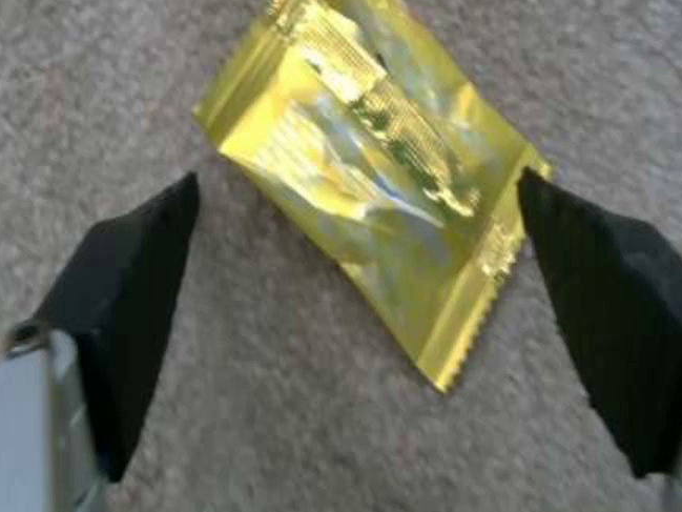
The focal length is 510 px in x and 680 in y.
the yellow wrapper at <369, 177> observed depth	11.9 centimetres
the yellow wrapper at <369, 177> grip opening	5.0 centimetres
